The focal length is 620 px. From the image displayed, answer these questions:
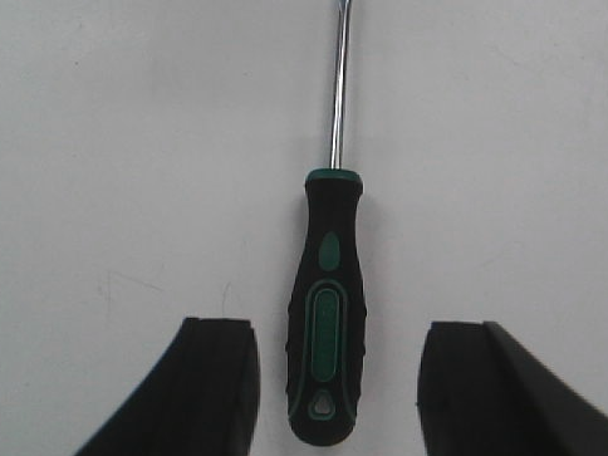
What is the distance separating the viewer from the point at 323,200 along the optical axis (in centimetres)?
25.5

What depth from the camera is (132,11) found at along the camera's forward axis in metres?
0.307

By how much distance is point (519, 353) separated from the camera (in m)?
0.097

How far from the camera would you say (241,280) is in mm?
277

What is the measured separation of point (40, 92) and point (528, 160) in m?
0.229

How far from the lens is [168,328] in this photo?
0.903 feet

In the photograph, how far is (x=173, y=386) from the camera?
0.303 ft

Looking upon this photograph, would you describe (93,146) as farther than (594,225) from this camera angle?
Yes

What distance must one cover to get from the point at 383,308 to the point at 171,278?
0.094m

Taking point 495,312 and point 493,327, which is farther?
point 495,312

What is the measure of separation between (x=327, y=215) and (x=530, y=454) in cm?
18.0

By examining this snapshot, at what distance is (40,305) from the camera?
11.06 inches

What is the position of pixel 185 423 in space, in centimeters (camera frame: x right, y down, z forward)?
(-1.5, 2.6, 8.5)

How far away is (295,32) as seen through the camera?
298mm

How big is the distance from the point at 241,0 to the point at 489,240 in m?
0.165

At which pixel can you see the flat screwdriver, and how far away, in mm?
[331, 298], 243 mm

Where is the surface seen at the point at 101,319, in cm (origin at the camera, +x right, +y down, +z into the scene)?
(-8.7, 3.9, 27.8)
